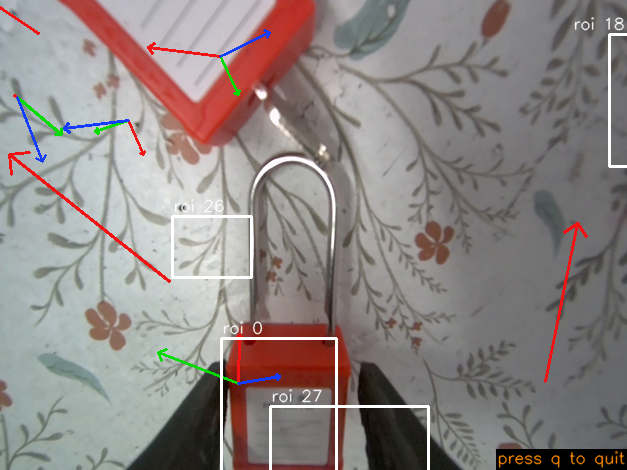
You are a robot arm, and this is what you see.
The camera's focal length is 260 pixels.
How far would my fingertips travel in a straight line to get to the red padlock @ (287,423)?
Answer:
My estimate: 18 mm.
